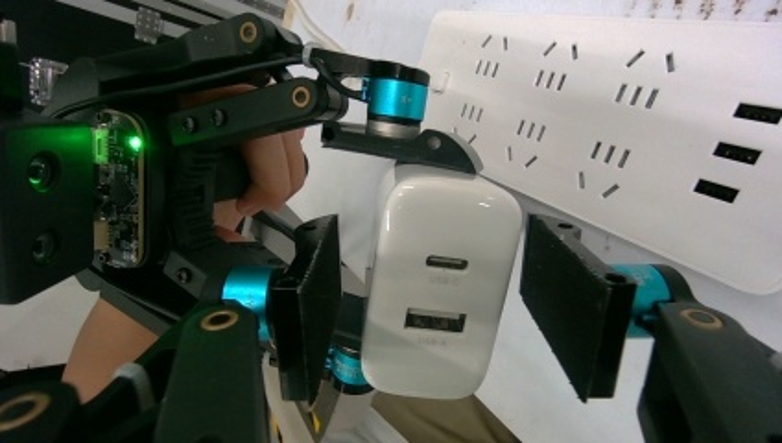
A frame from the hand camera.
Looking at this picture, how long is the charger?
around 3.9 centimetres
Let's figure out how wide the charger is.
around 2.2 centimetres
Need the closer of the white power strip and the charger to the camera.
the charger
